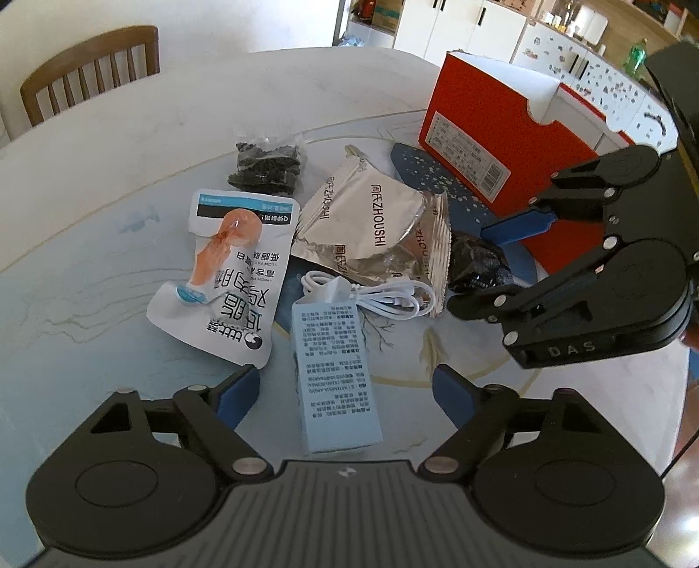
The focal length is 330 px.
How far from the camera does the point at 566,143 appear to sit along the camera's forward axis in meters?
0.18

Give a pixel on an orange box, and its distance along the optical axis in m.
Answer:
[502,144], 0.224 m

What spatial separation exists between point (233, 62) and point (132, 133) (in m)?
0.23

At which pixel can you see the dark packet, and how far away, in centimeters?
[478, 262], 18.9 centimeters

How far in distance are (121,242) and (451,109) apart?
28.4 cm

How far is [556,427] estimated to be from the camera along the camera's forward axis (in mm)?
66

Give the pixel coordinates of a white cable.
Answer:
(384, 295)

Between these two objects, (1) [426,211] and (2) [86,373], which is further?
(1) [426,211]

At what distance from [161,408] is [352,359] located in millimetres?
81

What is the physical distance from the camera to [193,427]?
2.87 inches

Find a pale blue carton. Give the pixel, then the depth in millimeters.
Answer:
(334, 371), 134 millimeters

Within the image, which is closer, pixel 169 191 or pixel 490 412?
pixel 490 412

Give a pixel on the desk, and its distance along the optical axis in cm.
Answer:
[88, 283], 15.3 cm

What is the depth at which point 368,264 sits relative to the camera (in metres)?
0.19

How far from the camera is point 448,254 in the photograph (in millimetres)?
198

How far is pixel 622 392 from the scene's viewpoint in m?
0.20

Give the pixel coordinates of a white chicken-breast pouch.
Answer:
(227, 279)

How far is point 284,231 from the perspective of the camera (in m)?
0.19

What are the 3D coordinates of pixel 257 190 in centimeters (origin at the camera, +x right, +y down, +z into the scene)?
(-6.8, -7.7, 21.9)

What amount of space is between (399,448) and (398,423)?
0.01 m

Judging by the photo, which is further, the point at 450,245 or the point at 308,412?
the point at 450,245

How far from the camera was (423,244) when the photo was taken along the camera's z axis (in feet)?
0.66

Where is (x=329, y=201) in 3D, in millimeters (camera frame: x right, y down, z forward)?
(-14, -60, 196)
